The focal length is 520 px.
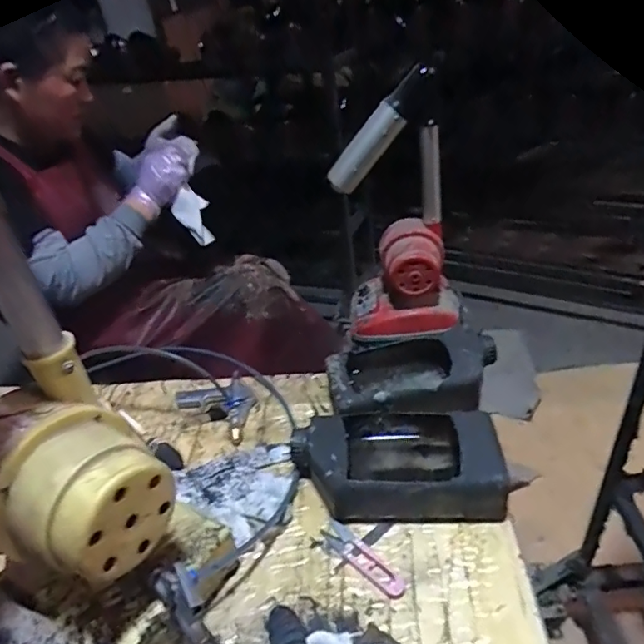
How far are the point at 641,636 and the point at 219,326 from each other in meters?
0.929

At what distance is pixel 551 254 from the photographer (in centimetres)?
190.7

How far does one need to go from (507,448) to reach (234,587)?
2.862 feet

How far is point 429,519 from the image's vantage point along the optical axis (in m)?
0.529

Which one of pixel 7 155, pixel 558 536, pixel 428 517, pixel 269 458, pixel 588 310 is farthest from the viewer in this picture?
pixel 588 310

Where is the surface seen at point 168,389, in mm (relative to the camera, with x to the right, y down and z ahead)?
(-222, 98, 751)

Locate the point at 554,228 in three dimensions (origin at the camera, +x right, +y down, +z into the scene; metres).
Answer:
(0.833, -0.335, 1.855)

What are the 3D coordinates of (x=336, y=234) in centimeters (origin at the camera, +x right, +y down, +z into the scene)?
(4.3, -26.2, 154.4)

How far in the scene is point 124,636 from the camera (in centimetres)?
41.3

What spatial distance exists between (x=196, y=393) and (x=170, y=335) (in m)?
0.348

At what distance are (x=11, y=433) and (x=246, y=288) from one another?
70.4cm

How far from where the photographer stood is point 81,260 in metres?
0.955

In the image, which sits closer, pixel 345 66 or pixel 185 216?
pixel 185 216

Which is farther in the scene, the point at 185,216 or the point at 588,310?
the point at 588,310

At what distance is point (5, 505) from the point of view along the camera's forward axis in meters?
0.372

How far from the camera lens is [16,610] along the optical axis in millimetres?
408

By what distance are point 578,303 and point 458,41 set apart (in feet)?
2.738

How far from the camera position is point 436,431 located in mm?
602

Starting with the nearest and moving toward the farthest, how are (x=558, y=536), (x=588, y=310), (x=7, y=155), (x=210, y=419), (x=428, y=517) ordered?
(x=428, y=517) → (x=210, y=419) → (x=7, y=155) → (x=558, y=536) → (x=588, y=310)

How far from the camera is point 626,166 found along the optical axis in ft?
5.639

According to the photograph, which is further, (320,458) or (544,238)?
(544,238)

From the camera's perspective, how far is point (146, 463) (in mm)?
392

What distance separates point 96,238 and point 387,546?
2.453 ft
